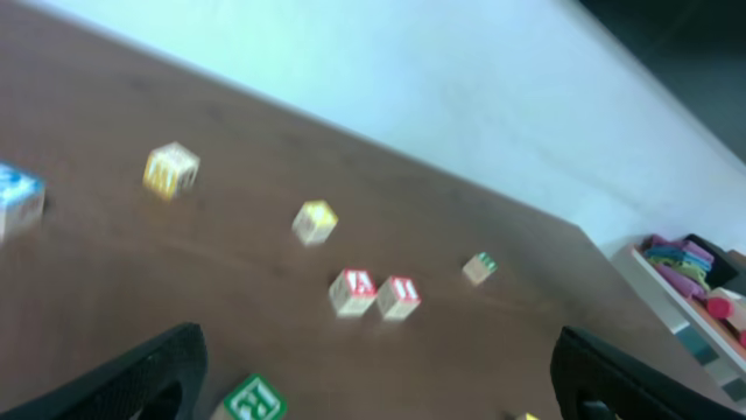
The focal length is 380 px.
### If you packed items into a bag while scanning the picture left to right, would the pale block located at (398, 293) go in after the green block located at (252, 400)?
(1) no
(2) yes
2

### Does nudging the green block located at (252, 400) on its right side, as the camera sees it, move it closer or farther, relative to the pale block located at (398, 293)?
(1) farther
(2) closer
1

### If this were one lens of a stereo pair, which would show the smaller disparity between left and right images: the pale block located at (398, 293) or the green block located at (252, 400)?
(1) the pale block
(2) the green block
1

### Suppose the lens is sharp at the distance of the green block located at (252, 400). Is the pale block located at (398, 293) blurry from being behind the focus or in front of the focus?
(1) behind the focus
(2) in front of the focus
1

